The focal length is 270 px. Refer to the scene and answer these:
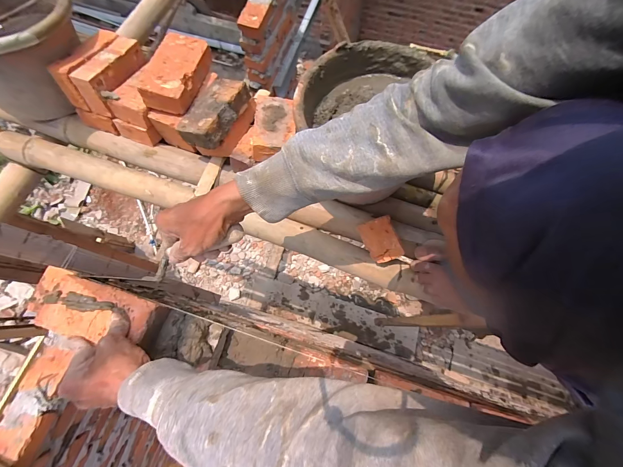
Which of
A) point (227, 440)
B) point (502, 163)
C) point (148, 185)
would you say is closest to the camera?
point (502, 163)

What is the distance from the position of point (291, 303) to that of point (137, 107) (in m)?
2.56

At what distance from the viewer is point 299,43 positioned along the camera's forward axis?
54.71 inches

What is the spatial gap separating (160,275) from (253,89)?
1.16 m

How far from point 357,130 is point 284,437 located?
0.941 feet

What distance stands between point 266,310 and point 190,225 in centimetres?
267.6

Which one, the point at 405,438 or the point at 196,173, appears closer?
the point at 405,438

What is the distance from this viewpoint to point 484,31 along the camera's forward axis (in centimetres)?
21.5

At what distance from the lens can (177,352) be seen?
0.41 meters

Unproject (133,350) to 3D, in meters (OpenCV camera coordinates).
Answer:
(-0.213, 0.140, 0.326)

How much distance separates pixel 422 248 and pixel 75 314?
1.891 ft

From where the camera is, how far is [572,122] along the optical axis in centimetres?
15.1

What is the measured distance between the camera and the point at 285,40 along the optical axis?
1.26 m

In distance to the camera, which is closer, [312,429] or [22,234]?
[312,429]

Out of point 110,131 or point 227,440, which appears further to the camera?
point 110,131

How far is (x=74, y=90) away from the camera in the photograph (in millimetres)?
524

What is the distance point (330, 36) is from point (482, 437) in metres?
2.61

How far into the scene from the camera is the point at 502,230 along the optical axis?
0.17m

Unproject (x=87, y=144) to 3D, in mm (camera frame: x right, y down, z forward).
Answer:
(-496, -198, 604)

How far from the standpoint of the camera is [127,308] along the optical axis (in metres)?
0.40

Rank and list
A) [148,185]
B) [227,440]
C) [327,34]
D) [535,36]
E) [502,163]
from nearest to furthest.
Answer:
1. [502,163]
2. [535,36]
3. [227,440]
4. [148,185]
5. [327,34]

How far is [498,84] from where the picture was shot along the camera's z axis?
204 millimetres

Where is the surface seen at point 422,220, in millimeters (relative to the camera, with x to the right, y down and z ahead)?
(247, -30, 605)
